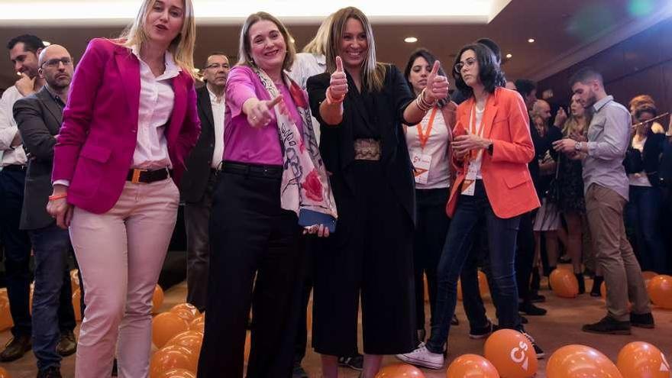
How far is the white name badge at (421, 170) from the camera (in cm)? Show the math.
Edges: (421, 153), (421, 184)
Actual size ≈ 15.2 cm
Size in pixels = 184 - 153 = 31 px
Focal length ≈ 560 px
Depth = focal length · actual size / size in pixels = 560 · 15.2 / 31 = 274.6 cm
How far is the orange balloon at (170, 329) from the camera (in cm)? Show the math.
Edges: (152, 342), (185, 320)
Actual size ≈ 18.7 cm
Size in pixels = √((185 - 152)² + (342 - 320)²) = 40 px
Depth = focal length · actual size / size in pixels = 560 · 18.7 / 40 = 261.8 cm
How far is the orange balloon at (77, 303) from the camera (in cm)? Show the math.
Edges: (76, 289), (78, 322)
Actual size ≈ 19.4 cm
Size in pixels = √((78 - 76)² + (322 - 289)²) = 33 px
Depth = focal length · actual size / size in pixels = 560 · 19.4 / 33 = 329.2 cm
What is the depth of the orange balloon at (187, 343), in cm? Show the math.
Edges: (168, 340), (198, 359)
Actual size ≈ 13.8 cm
Size in pixels = √((198 - 168)² + (359 - 340)²) = 36 px
Depth = focal length · actual size / size in pixels = 560 · 13.8 / 36 = 214.7 cm
